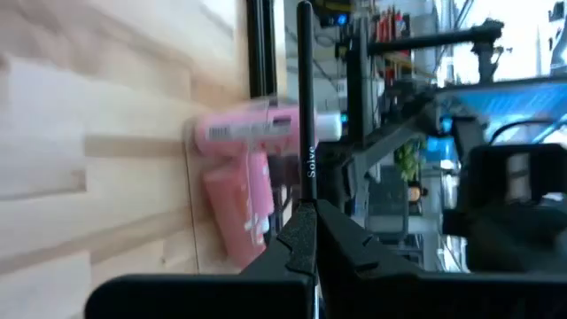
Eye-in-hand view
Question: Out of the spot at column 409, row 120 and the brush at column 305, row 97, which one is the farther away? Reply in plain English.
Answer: Checking the spot at column 409, row 120 against the brush at column 305, row 97, the farther from the camera turns out to be the spot at column 409, row 120.

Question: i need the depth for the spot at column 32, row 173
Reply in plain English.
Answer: The spot at column 32, row 173 sits 7.1 in from the camera.

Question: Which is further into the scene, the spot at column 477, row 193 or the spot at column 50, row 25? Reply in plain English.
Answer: Of the spot at column 477, row 193 and the spot at column 50, row 25, the one sitting further away is the spot at column 477, row 193.

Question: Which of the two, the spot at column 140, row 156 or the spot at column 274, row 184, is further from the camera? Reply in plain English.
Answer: Measured from the camera, the farther of the spot at column 140, row 156 and the spot at column 274, row 184 is the spot at column 274, row 184.

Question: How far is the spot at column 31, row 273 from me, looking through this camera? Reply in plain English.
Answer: The spot at column 31, row 273 is at a depth of 7.0 in.

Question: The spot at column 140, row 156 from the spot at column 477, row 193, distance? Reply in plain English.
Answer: The actual distance between the spot at column 140, row 156 and the spot at column 477, row 193 is close to 11.3 in.

